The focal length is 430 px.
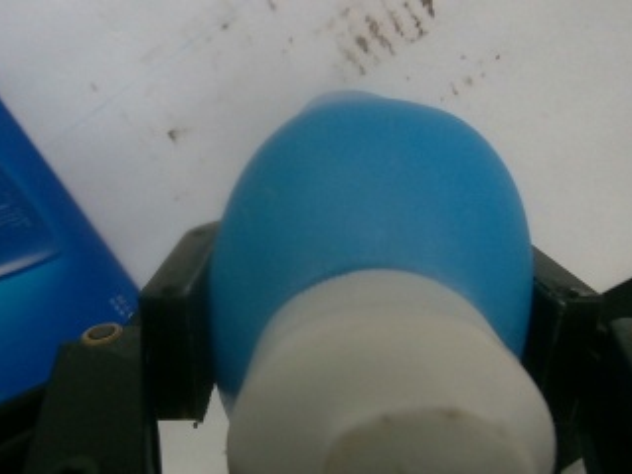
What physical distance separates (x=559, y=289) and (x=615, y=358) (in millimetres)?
15

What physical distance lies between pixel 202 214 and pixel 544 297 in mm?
247

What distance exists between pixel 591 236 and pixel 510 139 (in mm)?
94

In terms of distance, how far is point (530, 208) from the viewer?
0.301 metres

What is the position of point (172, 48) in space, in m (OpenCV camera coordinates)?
(-0.091, -0.119, 0.267)

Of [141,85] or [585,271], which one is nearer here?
[141,85]

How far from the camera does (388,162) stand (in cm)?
8.2

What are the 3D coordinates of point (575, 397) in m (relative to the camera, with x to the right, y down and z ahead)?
(0.050, 0.031, 0.083)

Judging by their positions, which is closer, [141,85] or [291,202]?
[291,202]

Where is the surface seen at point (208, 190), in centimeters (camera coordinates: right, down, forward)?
(-7.4, -3.2, 29.2)

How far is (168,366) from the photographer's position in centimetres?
7.8

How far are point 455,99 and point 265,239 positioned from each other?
0.786ft

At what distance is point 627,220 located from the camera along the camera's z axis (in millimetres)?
304

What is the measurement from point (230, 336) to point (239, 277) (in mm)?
12

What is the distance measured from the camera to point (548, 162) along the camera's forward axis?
29.2 cm

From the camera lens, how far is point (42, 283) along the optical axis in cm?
22.7

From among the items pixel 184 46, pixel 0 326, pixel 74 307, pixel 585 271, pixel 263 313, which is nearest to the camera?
pixel 263 313

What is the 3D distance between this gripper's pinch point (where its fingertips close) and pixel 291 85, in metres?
0.192

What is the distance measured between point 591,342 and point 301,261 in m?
0.057

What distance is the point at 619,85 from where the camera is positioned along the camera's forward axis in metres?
0.280

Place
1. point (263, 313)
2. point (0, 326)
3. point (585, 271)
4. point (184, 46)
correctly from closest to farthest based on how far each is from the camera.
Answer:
point (263, 313) → point (0, 326) → point (184, 46) → point (585, 271)

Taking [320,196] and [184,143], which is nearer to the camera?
[320,196]

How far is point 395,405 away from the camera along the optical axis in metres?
0.050

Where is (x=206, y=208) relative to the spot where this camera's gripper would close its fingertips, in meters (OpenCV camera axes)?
(-0.083, -0.022, 0.184)

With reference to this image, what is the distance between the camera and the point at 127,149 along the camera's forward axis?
0.931ft

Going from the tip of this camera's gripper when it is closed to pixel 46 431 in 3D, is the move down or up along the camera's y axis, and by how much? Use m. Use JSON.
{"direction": "down", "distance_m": 0.023}

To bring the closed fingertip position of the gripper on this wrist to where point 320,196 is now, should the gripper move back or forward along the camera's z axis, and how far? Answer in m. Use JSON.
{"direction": "back", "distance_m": 0.032}
